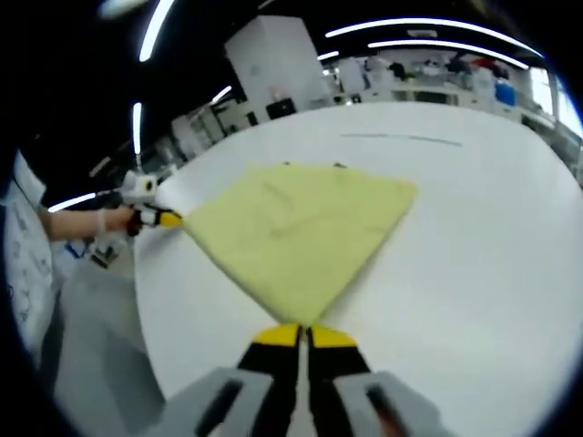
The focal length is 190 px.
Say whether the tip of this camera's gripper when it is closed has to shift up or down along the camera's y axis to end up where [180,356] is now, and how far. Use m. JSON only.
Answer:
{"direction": "down", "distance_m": 0.065}

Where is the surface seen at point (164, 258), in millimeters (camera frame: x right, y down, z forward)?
(-247, 42, 282)

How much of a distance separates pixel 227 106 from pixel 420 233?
5845mm

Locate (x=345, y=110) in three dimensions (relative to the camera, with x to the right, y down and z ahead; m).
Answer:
(0.206, -0.566, 0.720)

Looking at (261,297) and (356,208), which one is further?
(356,208)

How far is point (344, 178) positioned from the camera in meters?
0.254

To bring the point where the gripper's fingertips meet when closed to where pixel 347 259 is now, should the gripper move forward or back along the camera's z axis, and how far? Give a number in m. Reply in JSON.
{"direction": "forward", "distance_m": 0.021}

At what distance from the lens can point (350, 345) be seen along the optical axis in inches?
3.15

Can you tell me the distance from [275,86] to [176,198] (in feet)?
8.463

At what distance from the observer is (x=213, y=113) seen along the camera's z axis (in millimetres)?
4492

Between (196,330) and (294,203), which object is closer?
(196,330)

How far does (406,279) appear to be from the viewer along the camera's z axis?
129mm

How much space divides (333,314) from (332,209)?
0.109 metres

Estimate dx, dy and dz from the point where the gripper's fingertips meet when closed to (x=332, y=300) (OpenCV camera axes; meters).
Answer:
(0.012, -0.007, 0.006)

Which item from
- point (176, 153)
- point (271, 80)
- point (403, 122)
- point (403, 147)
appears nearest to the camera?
point (403, 147)

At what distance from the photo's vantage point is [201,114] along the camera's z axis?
4330 mm

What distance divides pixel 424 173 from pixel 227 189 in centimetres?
36.9

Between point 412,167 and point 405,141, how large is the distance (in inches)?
4.80

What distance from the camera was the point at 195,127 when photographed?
4424 millimetres

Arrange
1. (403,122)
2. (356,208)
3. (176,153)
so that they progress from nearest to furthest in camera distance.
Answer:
(356,208) → (403,122) → (176,153)

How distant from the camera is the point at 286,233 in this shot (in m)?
0.195

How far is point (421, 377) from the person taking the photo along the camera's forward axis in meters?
0.075

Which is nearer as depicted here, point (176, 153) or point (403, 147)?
point (403, 147)

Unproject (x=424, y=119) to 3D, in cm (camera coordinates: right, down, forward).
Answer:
(36.0, -33.3, 39.1)

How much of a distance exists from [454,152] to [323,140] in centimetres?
31.3

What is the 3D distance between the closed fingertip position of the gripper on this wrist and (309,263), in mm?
44

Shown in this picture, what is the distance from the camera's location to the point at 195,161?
3.794 ft
